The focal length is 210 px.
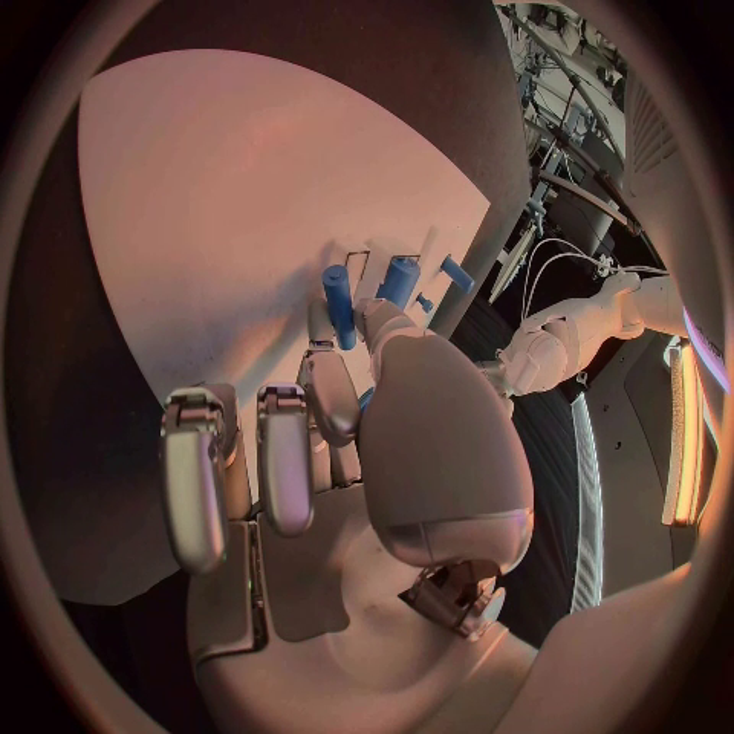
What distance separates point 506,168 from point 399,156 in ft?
0.87

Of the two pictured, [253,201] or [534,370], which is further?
[534,370]

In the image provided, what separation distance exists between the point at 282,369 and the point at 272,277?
6.4 centimetres

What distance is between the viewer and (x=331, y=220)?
10.1 cm

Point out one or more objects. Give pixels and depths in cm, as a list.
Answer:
- board (213,201): 5.6 cm

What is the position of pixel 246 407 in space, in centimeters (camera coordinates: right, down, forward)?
(-8.7, 2.5, 14.3)

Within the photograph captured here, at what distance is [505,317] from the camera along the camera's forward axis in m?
1.97

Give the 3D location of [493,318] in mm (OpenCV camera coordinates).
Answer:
(1453, -418, 1972)

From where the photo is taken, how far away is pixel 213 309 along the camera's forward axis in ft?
0.27

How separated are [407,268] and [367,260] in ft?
0.10

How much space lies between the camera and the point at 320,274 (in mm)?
120

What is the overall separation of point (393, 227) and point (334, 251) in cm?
5.4

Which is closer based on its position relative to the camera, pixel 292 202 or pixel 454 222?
pixel 292 202

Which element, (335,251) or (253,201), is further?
(335,251)

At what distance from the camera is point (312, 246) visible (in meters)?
0.10

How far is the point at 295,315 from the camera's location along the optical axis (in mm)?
127

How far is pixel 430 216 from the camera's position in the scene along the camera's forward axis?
0.523 ft

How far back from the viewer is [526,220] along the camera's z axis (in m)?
1.07
